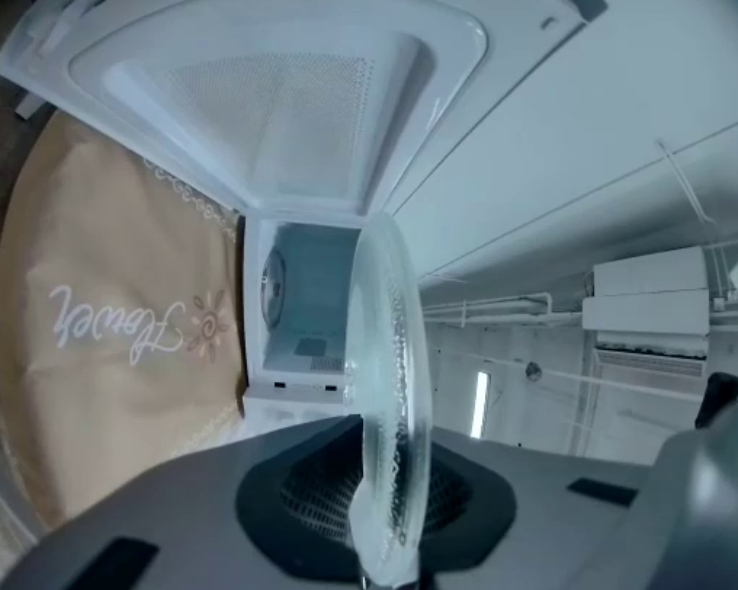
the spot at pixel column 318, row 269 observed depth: 61.6 cm
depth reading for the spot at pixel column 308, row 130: 12.9 cm
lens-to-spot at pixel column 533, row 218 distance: 120.6 cm
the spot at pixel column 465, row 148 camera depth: 80.0 cm
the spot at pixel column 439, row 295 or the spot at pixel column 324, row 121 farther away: The spot at pixel column 439, row 295
